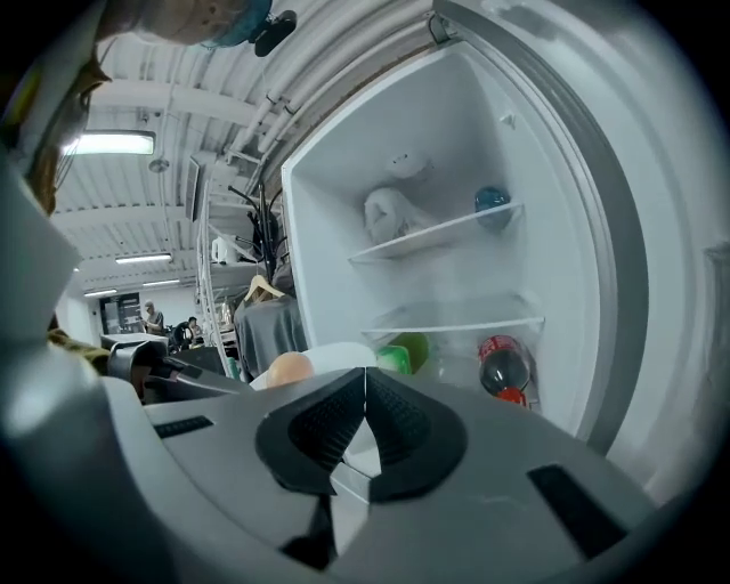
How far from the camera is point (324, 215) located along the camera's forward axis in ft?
1.377

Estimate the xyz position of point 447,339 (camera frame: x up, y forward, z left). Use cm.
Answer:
(-17.9, 56.1, -28.9)

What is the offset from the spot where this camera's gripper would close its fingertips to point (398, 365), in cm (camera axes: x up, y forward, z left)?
(-13.7, 29.4, -8.8)

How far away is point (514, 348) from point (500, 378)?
0.085m

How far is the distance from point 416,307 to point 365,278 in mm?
265

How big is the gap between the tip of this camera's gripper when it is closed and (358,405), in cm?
2.4

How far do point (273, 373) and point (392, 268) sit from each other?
1.863ft

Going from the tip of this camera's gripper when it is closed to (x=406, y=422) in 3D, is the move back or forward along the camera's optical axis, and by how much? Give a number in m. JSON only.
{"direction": "back", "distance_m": 0.038}

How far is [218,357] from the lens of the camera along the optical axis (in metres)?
0.785

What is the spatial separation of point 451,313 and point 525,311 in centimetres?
25.7

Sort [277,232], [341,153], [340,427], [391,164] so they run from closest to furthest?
1. [340,427]
2. [341,153]
3. [391,164]
4. [277,232]

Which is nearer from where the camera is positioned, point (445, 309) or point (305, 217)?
point (305, 217)

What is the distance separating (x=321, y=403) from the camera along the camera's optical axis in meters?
0.068

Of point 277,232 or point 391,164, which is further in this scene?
point 277,232

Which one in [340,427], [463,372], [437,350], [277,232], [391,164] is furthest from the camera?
[277,232]

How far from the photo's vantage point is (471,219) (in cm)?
26.9

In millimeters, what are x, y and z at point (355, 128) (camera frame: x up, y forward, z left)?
(311, 263, 20)

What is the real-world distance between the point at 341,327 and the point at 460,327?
266mm

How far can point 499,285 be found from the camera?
47.6cm

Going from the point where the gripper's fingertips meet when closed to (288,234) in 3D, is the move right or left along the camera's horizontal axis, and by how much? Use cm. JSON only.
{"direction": "left", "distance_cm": 17.2}

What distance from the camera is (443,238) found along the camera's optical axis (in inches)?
21.41

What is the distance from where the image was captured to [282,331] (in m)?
0.616

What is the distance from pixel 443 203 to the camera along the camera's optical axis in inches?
20.46

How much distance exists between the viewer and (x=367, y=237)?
549mm

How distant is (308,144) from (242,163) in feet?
5.723

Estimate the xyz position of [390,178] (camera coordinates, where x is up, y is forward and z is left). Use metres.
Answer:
(0.311, 0.436, -0.071)
